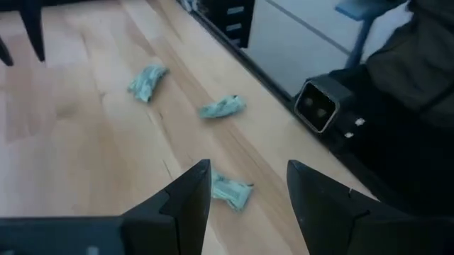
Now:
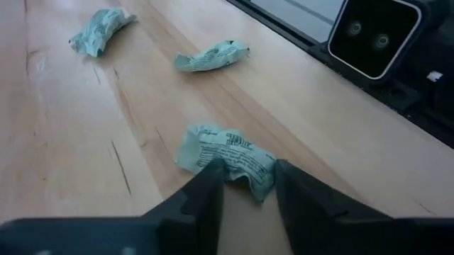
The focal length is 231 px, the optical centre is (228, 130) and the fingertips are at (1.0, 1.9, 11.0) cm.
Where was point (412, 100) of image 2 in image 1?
[339, 146]
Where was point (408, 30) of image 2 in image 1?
[333, 111]
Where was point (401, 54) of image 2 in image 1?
[331, 122]
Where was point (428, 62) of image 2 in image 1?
[346, 127]
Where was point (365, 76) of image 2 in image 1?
[314, 130]
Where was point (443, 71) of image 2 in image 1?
[353, 133]
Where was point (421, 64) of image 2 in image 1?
[342, 127]
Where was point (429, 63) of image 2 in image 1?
[346, 128]
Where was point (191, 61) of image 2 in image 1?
[208, 110]
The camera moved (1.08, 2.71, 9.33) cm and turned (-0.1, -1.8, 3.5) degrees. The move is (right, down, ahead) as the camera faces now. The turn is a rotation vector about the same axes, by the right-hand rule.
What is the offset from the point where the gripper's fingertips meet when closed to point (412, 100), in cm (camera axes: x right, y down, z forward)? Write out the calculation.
Same point in image 1: (339, 146)
Lens distortion: small
With the camera's turn undone = (339, 146) rotated by (0.1, 1.8, -3.5) degrees = (349, 139)
Shift in x = 349 - 412 = -63 px
Pixels from centre = 349 - 228 = 121 px
Depth = (focal length · move right - pixels from centre · move ahead) / shift = (231 · 1.08 - 121 · 9.33) / (-63) = (249.48 - 1128.93) / (-63) = -879.45 / (-63) = 14.0 cm
Right of the camera = (x - centre x) · depth / focal length = (412 - 228) · 14.0 / 231 = 11.2 cm
Down from the camera = (y - centre y) · depth / focal length = (100 - 130) · 14.0 / 231 = -1.8 cm
Offset = (right, down, depth) - fingertips = (11.2, -1.8, 14.0) - (1.0, 1.9, 11.0) = (10.2, -3.7, 3.0) cm
If I closed now, would that point be between the fingertips? no
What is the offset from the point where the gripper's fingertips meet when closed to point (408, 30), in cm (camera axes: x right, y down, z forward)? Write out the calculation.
Same point in image 1: (333, 111)
Lens distortion: small
With the camera's turn undone = (333, 111) rotated by (0.1, 1.8, -3.5) degrees = (341, 104)
Shift in y = 104 - 30 = 74 px
Pixels from centre = 104 - 130 = -26 px
Depth = (focal length · move down - pixels from centre · move ahead) / shift = (231 · 2.71 - (-26) · 9.33) / 74 = (626.01 - (-242.58)) / 74 = 868.59 / 74 = 11.7 cm
Right of the camera ≈ 9.3 cm
Down from the camera ≈ -5.1 cm
Offset = (right, down, depth) - fingertips = (9.3, -5.1, 11.7) - (1.0, 1.9, 11.0) = (8.3, -7.0, 0.7) cm
If I closed now, would that point be between the fingertips? no
